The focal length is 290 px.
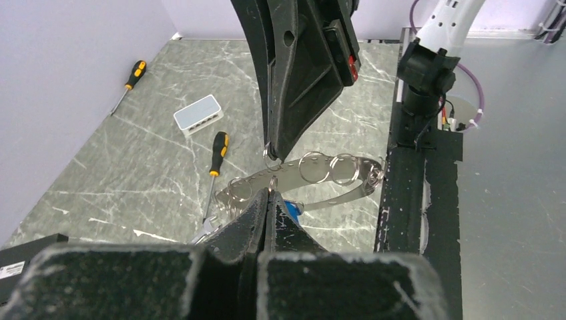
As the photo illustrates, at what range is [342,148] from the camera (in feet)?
1.859

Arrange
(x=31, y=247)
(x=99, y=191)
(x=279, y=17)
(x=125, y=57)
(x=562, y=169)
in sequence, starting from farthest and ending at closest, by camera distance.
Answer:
1. (x=125, y=57)
2. (x=99, y=191)
3. (x=31, y=247)
4. (x=562, y=169)
5. (x=279, y=17)

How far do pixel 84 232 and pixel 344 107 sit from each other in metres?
0.590

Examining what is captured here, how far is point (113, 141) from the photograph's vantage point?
0.693m

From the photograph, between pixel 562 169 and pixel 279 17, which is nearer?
pixel 279 17

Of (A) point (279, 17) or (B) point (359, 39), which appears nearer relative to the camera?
(A) point (279, 17)

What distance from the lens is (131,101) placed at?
2.533 ft

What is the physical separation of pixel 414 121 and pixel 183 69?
62.7 centimetres

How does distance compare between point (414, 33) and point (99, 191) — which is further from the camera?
point (414, 33)

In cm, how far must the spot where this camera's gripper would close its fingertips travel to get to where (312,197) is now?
36.1

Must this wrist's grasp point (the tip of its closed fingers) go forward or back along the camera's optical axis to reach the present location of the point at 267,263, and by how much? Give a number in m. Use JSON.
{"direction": "back", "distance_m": 0.113}

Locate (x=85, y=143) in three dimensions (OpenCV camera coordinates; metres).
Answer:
(-0.490, -0.047, 0.710)

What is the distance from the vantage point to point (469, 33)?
68.3 centimetres

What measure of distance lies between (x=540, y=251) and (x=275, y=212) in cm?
48.3

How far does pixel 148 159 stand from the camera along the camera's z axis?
2.110ft

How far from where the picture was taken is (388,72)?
667 mm

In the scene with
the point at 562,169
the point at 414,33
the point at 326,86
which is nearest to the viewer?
the point at 326,86

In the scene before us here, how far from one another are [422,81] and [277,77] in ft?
1.219

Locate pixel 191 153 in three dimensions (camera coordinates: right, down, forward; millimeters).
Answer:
(-197, -18, 629)

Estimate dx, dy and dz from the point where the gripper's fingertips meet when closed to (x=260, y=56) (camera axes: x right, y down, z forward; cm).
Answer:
(-0.9, -9.2, 5.4)

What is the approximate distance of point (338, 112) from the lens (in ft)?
2.039

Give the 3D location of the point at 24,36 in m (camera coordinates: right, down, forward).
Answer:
(-0.511, -0.249, 0.566)

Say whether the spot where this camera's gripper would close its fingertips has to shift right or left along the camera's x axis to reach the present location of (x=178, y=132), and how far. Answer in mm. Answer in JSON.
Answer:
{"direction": "left", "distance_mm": 236}

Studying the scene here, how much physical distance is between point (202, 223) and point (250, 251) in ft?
1.583

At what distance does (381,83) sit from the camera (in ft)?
2.127

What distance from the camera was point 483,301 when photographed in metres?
0.382

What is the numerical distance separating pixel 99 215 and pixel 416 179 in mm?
614
